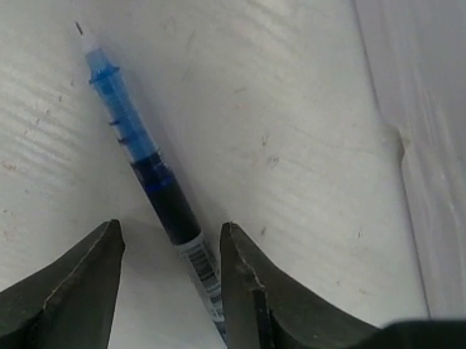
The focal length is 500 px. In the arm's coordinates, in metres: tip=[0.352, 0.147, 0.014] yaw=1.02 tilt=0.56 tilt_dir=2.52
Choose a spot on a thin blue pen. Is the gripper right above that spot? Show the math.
Thin blue pen: at (161, 186)
Going straight down, the gripper lands at: (170, 233)
Offset right in the picture ≈ -0.002 m
Offset up in the picture ≈ 0.017 m
Picture right, in the arm's axes = (cos(yaw), sin(yaw)) = (cos(1.02), sin(1.02)) = (0.523, 0.852)
Picture up, in the arm's axes = (-sin(yaw), cos(yaw)) = (-0.852, 0.523)
Move = offset right * picture right + offset up * picture up = -0.002 * (0.523, 0.852) + 0.017 * (-0.852, 0.523) = (-0.016, 0.007) m
Goal = tip + move = (0.352, 0.147) + (-0.016, 0.007) = (0.336, 0.154) m
Length of the move = sqrt((-0.016)^2 + 0.007^2) = 0.017 m
Lined up (within 0.02 m)? 0.017 < 0.02, so yes
